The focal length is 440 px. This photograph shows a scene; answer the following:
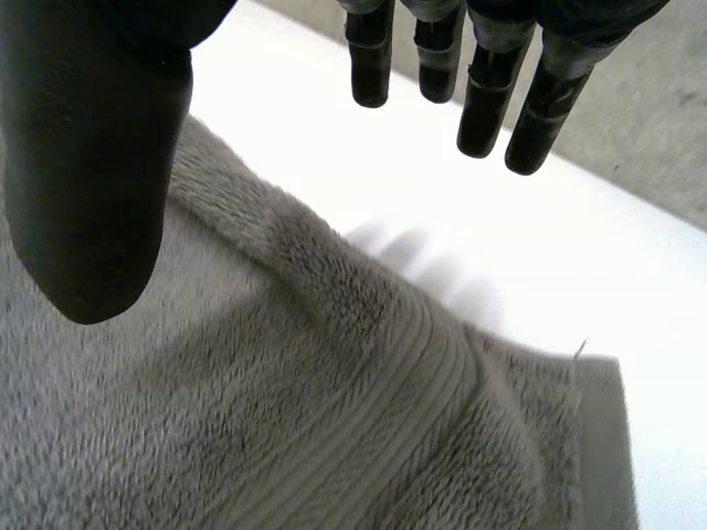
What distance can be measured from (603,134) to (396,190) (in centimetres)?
28.0

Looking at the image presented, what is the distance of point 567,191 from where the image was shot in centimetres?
46.3

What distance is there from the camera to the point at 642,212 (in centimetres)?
47.2

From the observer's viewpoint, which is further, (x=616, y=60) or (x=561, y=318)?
(x=616, y=60)

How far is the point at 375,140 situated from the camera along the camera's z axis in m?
0.43

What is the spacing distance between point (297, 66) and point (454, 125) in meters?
0.19

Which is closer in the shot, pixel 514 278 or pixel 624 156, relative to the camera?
pixel 514 278

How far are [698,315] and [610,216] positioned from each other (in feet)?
0.41

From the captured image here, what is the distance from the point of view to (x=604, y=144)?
1.618 ft

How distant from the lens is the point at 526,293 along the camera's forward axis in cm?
34.3

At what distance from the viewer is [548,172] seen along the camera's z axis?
0.48 metres

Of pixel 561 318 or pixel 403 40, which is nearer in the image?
pixel 561 318

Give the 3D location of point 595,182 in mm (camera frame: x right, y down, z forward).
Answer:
(281, -90, 494)

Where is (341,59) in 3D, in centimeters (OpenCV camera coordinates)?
(-1.0, -25.9, 55.5)

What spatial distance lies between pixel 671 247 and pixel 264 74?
0.46 m

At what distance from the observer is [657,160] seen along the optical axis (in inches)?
18.63

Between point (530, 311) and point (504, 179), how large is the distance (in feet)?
0.56

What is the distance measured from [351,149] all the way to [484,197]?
0.13 meters

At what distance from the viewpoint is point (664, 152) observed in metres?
0.47

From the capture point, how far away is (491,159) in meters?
0.47

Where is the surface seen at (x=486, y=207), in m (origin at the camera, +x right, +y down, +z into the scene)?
(0.128, -0.051, 0.407)
